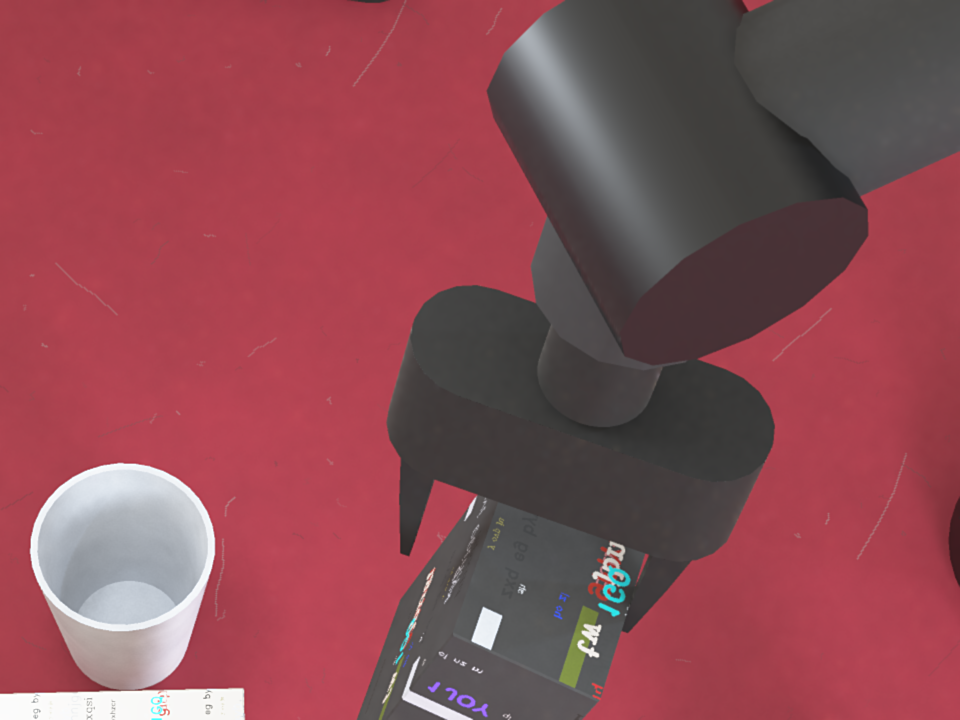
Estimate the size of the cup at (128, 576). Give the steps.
True span ≈ 8.2 cm
Edge pixels: (31, 546), (201, 599)
Apparent span = sqrt((201 - 31)^2 + (599 - 546)^2) = 178 px
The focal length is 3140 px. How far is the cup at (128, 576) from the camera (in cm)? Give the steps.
Depth = focal length * true span / apparent span = 3140 * 8.2 / 178 = 144.7 cm
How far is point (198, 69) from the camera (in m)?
1.680
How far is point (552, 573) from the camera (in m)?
1.234
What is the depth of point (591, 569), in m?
1.241
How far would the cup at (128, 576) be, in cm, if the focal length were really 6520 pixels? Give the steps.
Depth = focal length * true span / apparent span = 6520 * 8.2 / 178 = 300.4 cm
